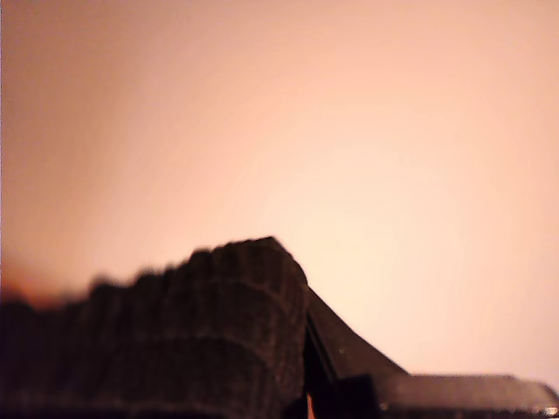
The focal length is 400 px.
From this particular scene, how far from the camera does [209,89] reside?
467mm

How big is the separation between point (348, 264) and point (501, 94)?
0.28m

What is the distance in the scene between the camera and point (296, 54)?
440 mm

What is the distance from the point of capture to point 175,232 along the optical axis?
0.57m

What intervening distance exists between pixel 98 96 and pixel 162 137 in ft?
0.28

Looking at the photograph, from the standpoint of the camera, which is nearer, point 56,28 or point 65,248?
point 56,28

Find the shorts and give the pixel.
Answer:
(175, 332)

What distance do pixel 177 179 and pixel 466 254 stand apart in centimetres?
40.1

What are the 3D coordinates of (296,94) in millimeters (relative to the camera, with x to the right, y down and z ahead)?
(14, -133, 461)

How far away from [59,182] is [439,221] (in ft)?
1.69

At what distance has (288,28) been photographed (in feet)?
1.41

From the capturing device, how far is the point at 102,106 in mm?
489

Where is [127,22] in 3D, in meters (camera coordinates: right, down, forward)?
(-0.173, -0.206, 0.440)

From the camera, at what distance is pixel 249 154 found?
1.643 feet

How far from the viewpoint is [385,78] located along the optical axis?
17.52 inches

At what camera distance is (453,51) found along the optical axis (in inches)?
16.91
